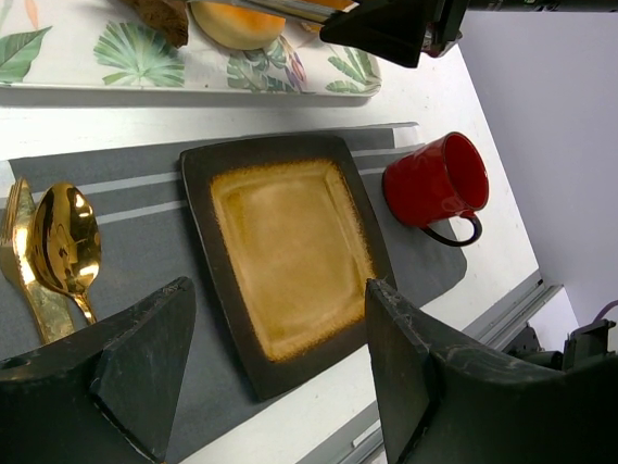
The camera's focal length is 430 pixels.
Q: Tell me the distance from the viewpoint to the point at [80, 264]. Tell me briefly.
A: Around 25.0cm.
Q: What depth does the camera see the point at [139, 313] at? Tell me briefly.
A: Estimated at 10.5cm.
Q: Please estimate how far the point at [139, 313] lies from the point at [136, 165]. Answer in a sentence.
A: I get 22.5cm.
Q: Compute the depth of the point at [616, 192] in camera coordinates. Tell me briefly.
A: Maybe 70.1cm.
